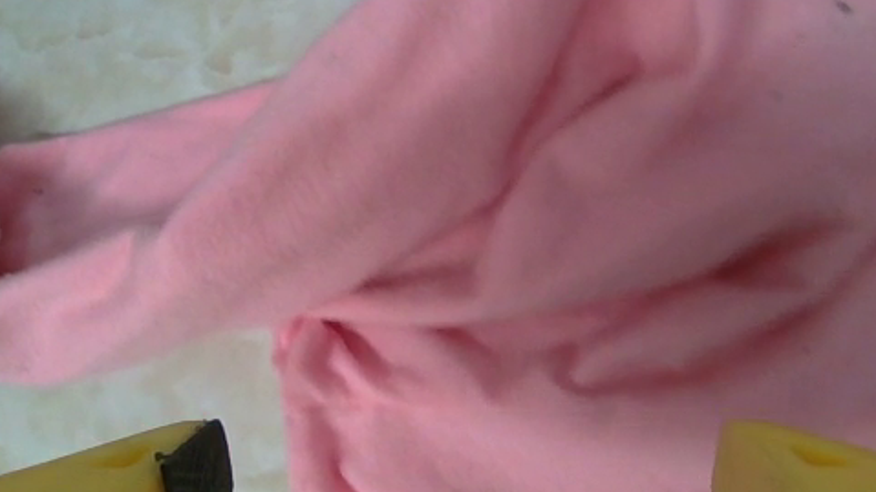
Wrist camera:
1. How much farther forward along the approach axis is the pink cloth at pixel [679, 154] than the fingertips? Round it. Reply in plain English.
Only counting the approach direction, the pink cloth at pixel [679, 154] is forward of the fingertip plane by 9 cm.
2. Please say whether the pink cloth at pixel [679, 154] lies to the right of the robot's hand.
Yes
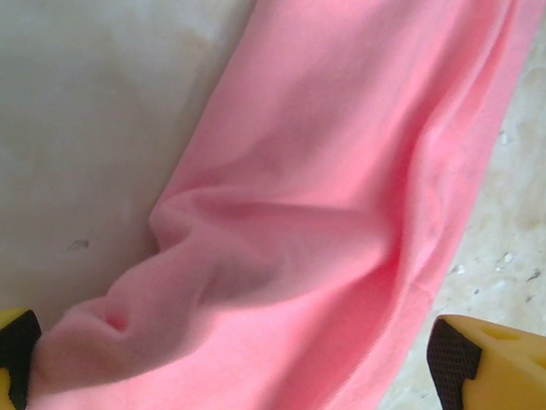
3. How much farther forward along the approach axis is the pink cloth at pixel [309, 217] than the fingertips? Round it. Reply in plain English.
Only counting the approach direction, the pink cloth at pixel [309, 217] is forward of the fingertip plane by 6 cm.
4. Please say whether the pink cloth at pixel [309, 217] lies to the right of the robot's hand.
Yes
